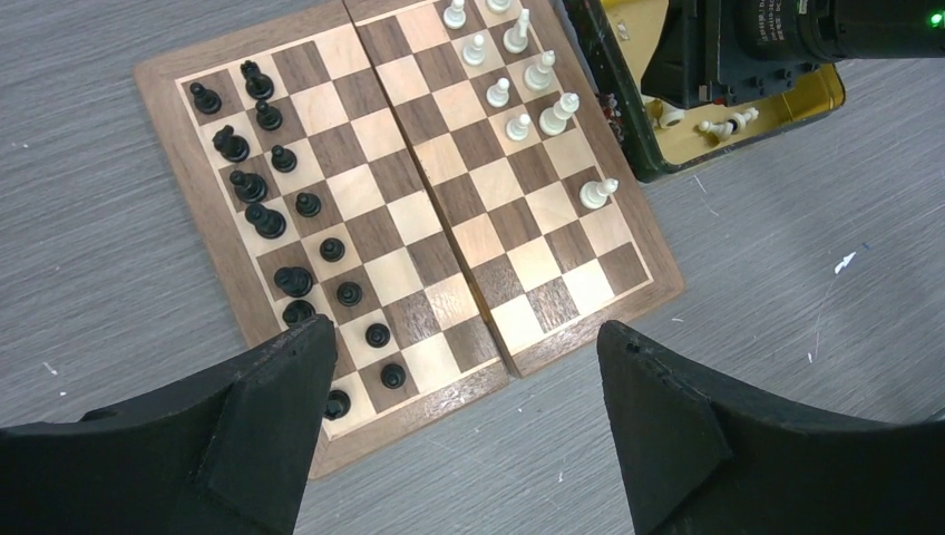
| forward reach from the jaw tips to the white pawn at (595, 190) | 7.0 inches |
| fingertips → the board at (339, 133) | 8.7 inches |
| the white pawn at (595, 190) offset from gripper (L/R) | right by 3.5 inches |
